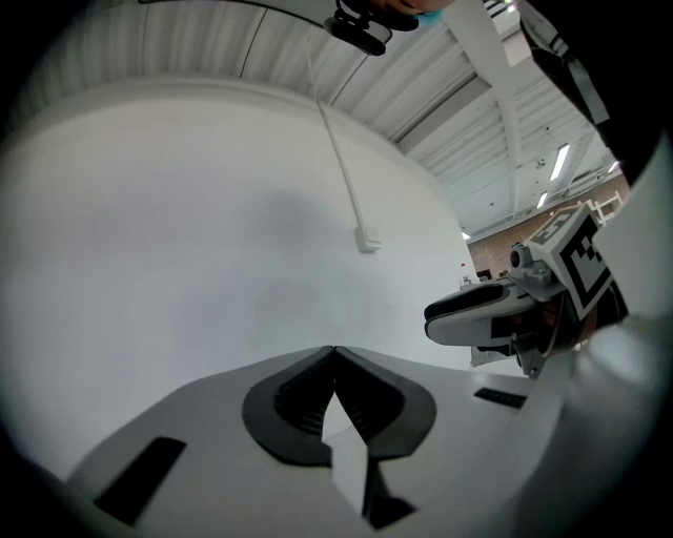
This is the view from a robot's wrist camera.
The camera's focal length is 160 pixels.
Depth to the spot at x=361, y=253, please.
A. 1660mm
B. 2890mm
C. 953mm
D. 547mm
D.
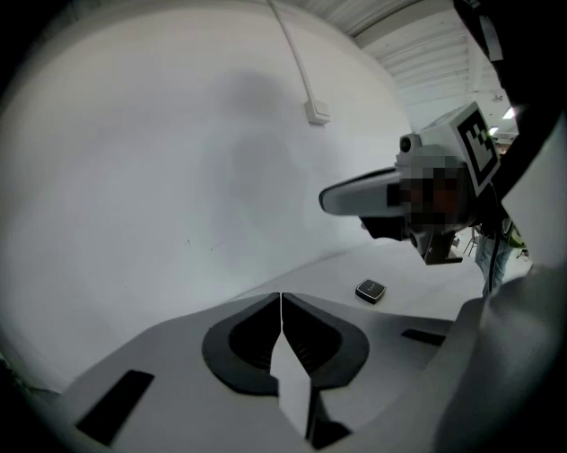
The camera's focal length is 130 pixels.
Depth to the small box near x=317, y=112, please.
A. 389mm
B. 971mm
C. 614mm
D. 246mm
A.
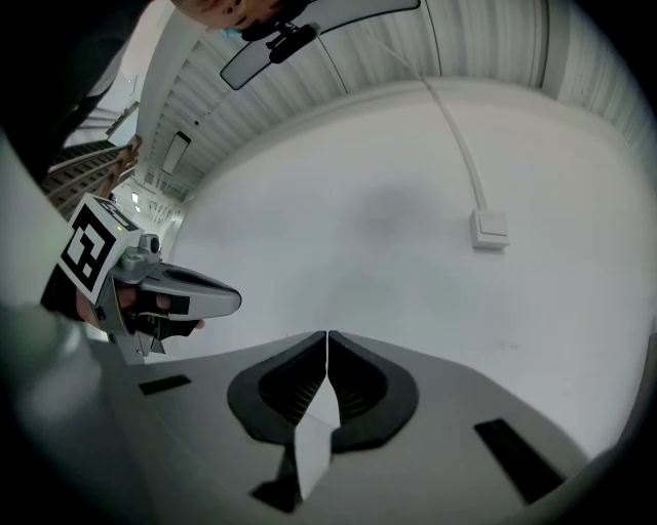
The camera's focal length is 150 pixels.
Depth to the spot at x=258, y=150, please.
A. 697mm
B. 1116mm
B.
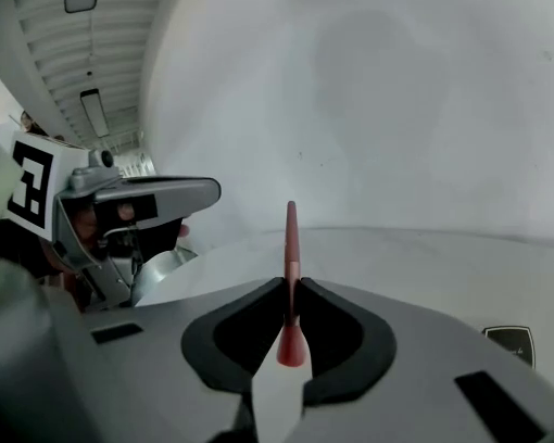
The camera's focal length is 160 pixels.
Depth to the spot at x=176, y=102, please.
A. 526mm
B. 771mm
B.
